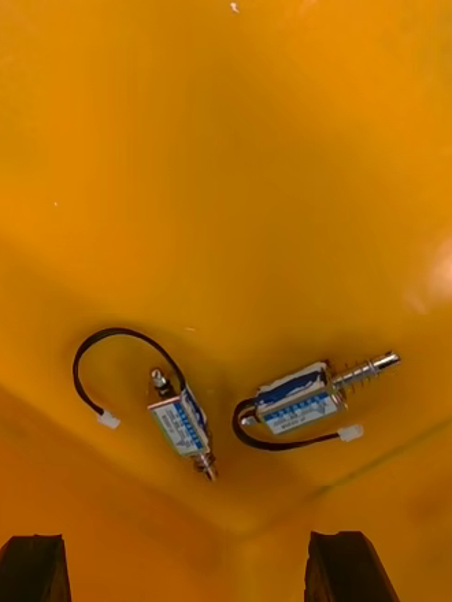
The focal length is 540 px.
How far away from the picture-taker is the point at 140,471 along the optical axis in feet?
0.748

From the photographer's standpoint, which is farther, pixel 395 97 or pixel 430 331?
pixel 430 331

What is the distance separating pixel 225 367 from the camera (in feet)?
0.657

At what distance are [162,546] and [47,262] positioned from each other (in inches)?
5.06

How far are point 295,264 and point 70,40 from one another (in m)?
0.094

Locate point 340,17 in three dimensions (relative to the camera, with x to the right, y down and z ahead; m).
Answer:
(0.029, -0.073, 0.140)

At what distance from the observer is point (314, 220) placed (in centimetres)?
17.0

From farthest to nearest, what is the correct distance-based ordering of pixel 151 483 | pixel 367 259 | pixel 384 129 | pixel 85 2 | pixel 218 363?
pixel 151 483
pixel 218 363
pixel 367 259
pixel 384 129
pixel 85 2

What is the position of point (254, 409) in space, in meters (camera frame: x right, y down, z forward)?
(0.010, 0.041, 0.203)

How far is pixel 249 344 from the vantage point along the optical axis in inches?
7.68

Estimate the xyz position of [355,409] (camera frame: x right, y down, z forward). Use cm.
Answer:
(5.1, 4.3, 21.5)

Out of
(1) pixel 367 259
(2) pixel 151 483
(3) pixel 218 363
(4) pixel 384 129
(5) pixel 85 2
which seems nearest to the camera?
(5) pixel 85 2

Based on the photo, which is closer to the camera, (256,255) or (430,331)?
(256,255)

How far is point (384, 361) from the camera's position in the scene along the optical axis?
194 mm

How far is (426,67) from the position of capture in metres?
0.148

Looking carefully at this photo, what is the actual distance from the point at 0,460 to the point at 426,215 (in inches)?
6.54

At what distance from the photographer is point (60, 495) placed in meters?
0.197

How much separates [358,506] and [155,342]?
0.114 m

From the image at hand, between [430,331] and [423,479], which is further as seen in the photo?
[423,479]

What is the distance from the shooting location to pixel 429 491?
0.698 feet

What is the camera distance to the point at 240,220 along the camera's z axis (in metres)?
0.169

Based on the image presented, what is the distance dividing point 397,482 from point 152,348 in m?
0.116

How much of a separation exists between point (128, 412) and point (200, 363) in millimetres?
37
